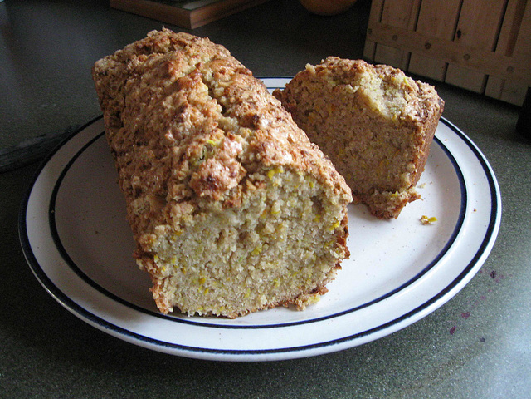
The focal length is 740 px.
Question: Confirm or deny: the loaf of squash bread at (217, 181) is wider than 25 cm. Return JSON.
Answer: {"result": false}

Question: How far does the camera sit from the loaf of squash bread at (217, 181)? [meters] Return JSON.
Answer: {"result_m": 0.371}

